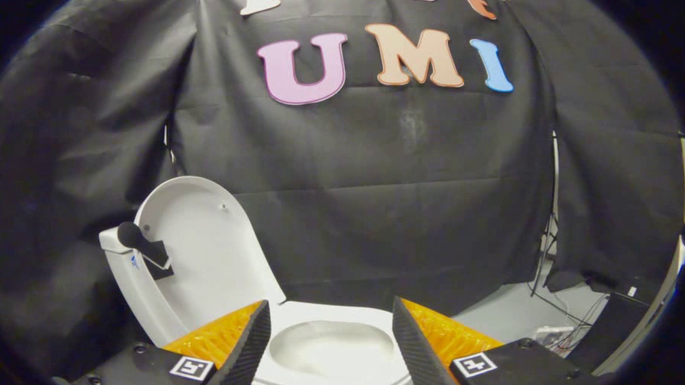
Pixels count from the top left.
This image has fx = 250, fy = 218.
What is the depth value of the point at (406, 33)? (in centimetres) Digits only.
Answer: 70.6
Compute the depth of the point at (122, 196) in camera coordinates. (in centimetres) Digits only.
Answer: 43.6
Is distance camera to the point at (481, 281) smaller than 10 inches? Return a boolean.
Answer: false
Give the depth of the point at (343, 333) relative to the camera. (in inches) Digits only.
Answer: 19.0
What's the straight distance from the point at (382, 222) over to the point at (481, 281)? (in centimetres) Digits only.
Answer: 52.8
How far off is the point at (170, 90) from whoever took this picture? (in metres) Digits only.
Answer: 0.649
